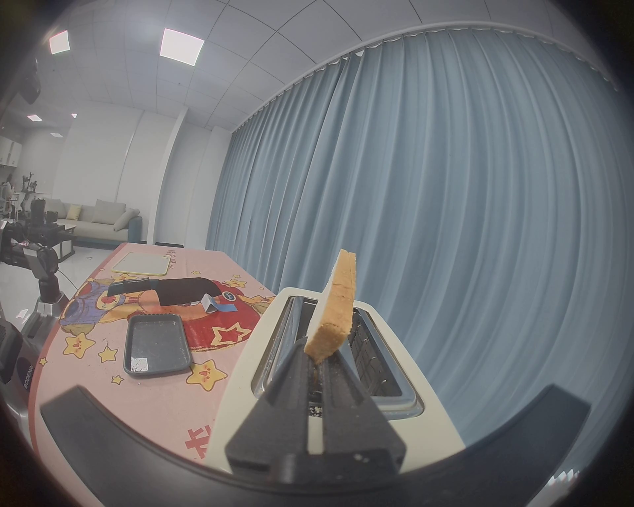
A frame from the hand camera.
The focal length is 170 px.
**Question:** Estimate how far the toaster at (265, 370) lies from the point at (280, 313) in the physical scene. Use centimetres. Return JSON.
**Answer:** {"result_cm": 7.3}

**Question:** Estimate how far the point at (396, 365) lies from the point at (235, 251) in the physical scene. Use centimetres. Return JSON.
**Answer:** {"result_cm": 231.1}

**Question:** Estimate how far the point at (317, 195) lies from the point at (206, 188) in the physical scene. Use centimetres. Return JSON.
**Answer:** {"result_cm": 327.0}

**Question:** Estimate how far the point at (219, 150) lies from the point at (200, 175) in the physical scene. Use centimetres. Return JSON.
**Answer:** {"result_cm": 71.8}

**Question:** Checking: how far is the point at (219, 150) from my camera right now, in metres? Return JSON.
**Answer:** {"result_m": 3.160}

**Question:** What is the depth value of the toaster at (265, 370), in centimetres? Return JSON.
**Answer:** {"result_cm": 8.1}

